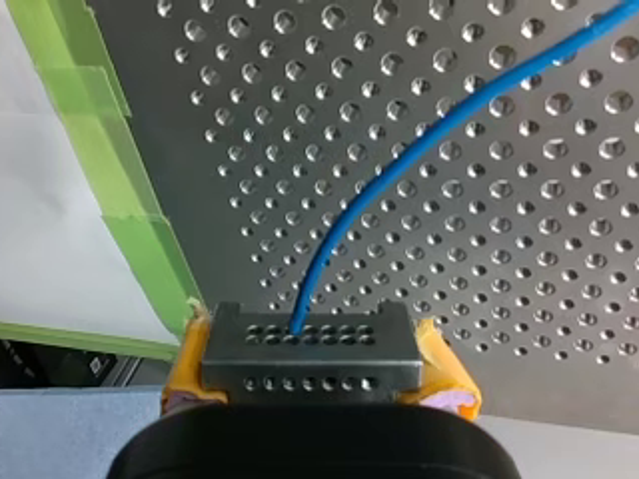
What's the spatial distance between the point at (64, 58) and the perforated table @ (576, 248)?
(A) 17.5 cm
(B) 35.8 cm
(C) 25.0 cm
C
What's the spatial distance between the point at (432, 214) and the point at (518, 448)?
(A) 20.8 cm
(B) 29.4 cm
(C) 41.5 cm
A
What's the spatial distance between the point at (336, 110) and the point at (184, 154)?
(A) 1.9 cm
(B) 4.1 cm
(C) 8.7 cm
C
What's the spatial distance between the point at (356, 240) and the point at (36, 46)?
(A) 148.9 cm
(B) 17.8 cm
(C) 73.3 cm
(D) 36.1 cm
B
How far is the point at (184, 154) from me, looking through this camera?
(A) 132.7 cm
(B) 30.1 cm
(C) 63.2 cm
B
which is deeper the point at (336, 110) or the point at (518, 448)
(A) the point at (336, 110)
(B) the point at (518, 448)
B
please estimate depth for the perforated table @ (576, 248)
(A) 27.5 cm
(B) 16.6 cm
A
What's the distance to the point at (36, 46) from the camera position?
(A) 28.0 cm
(B) 60.3 cm
(C) 129.9 cm
(D) 279.8 cm
A
